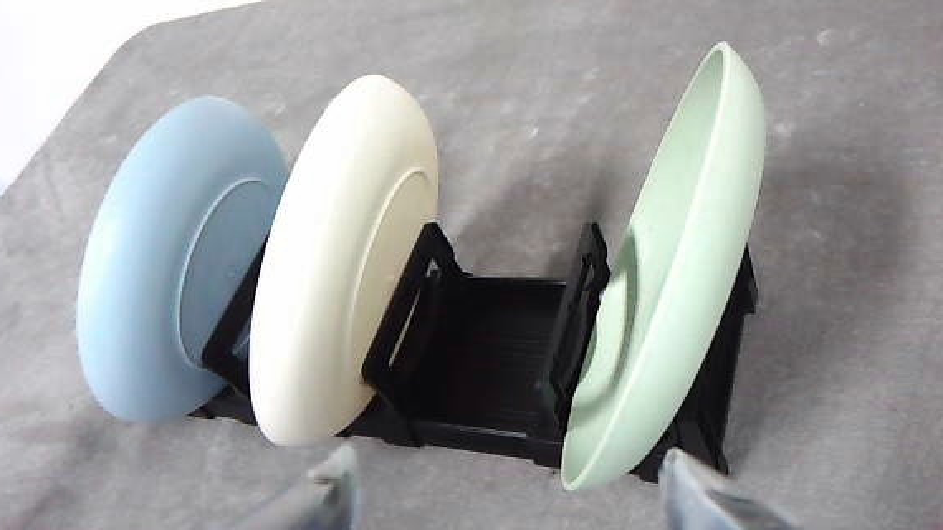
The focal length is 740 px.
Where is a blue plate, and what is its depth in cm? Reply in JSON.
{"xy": [181, 224], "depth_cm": 39.9}
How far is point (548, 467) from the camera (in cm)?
40.0
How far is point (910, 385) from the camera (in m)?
0.35
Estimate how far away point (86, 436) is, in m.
0.55
